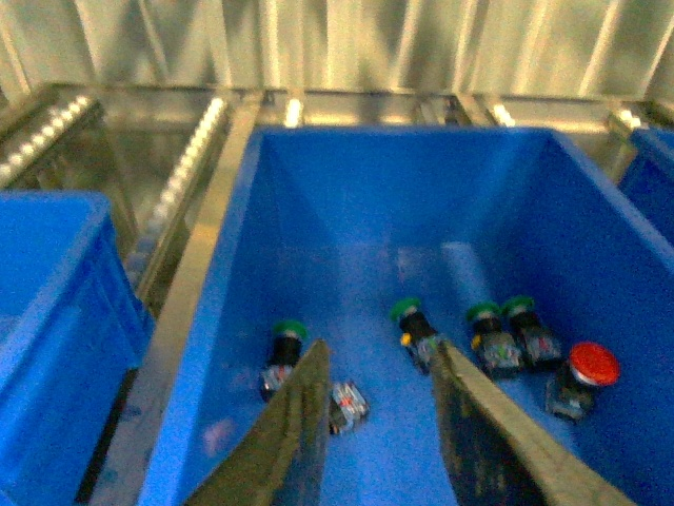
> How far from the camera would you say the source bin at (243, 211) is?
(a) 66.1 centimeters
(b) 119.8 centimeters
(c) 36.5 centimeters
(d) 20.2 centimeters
(c) 36.5 centimeters
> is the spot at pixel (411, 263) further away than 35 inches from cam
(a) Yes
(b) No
(b) No
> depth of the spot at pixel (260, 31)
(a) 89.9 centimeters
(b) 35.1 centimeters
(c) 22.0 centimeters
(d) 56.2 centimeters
(a) 89.9 centimeters
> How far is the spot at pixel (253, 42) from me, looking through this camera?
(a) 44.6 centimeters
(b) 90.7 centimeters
(b) 90.7 centimeters
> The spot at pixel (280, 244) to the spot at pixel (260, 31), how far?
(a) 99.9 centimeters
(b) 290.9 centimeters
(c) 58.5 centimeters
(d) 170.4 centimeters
(c) 58.5 centimeters
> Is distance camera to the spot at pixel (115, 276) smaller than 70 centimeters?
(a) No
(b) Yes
(b) Yes
